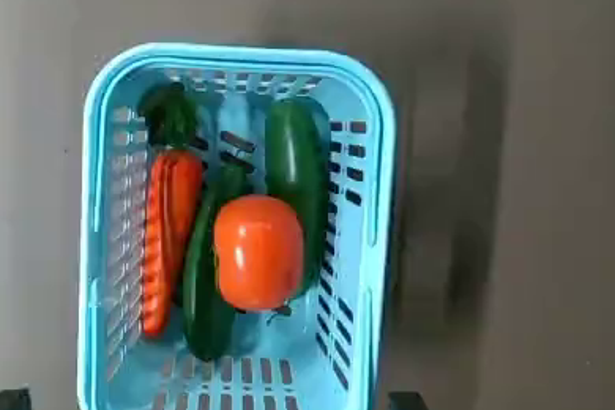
Which half of the photo would a careless crop have to discard to lose the carrot, left or right? Left
Swinging the camera to the left, is the carrot lost from view later or earlier than the middle of the current shot? Later
